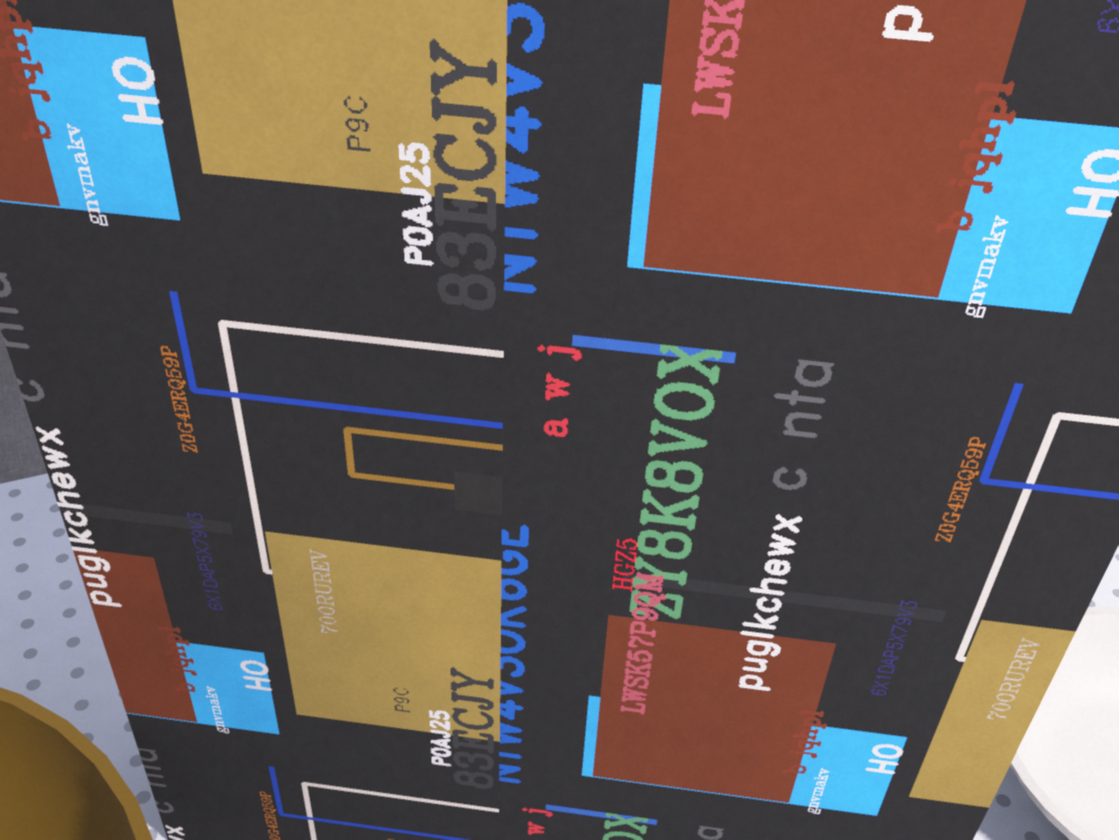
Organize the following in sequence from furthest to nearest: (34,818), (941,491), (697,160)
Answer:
(34,818) > (941,491) > (697,160)

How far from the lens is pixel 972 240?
16.6 cm

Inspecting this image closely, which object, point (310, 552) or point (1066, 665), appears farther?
point (1066, 665)

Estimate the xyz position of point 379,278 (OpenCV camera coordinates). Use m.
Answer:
(-0.028, -0.022, 0.184)

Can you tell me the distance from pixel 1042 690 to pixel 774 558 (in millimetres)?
60

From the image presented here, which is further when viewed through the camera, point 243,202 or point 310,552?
point 310,552

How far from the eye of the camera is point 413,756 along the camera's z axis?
10.47 inches

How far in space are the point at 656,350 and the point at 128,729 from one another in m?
0.220

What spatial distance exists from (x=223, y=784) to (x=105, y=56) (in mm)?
182

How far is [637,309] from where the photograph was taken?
0.181 metres

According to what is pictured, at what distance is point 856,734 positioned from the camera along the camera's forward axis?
24.0 cm

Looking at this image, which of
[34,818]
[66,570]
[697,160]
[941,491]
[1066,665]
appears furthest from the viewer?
[66,570]

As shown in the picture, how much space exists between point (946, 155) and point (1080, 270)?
0.027 metres

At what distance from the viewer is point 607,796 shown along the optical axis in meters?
0.266

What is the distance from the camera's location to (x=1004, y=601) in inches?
8.30

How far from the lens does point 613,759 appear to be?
257 mm

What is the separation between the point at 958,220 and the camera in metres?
0.165

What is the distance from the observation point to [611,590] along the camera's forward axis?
222 millimetres

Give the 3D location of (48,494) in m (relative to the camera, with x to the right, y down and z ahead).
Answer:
(-0.170, 0.025, 0.398)

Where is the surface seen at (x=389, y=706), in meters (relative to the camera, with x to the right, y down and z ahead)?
(-0.036, 0.061, 0.255)

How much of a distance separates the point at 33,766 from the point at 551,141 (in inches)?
8.11

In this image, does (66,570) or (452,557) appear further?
(66,570)

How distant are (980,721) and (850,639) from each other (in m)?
0.034
